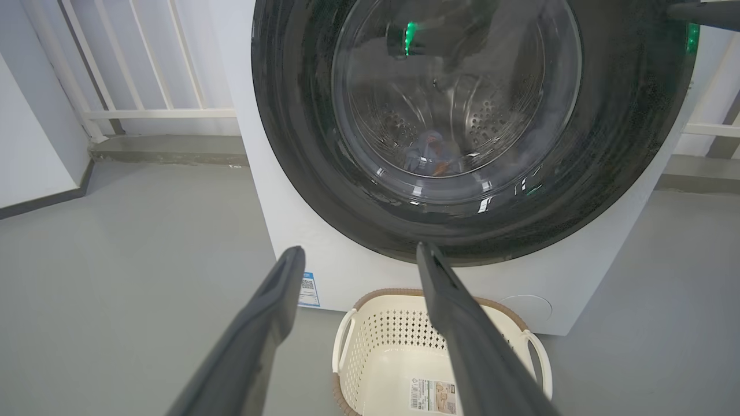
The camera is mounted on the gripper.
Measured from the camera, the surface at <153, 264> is 75.6 cm away.
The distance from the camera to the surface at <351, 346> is 44.2 cm.
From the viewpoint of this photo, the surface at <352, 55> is 34.4 cm away.
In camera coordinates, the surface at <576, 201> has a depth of 33.5 cm.
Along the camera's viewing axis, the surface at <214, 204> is 101.5 cm out.
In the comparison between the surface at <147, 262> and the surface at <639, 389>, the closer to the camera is the surface at <639, 389>.
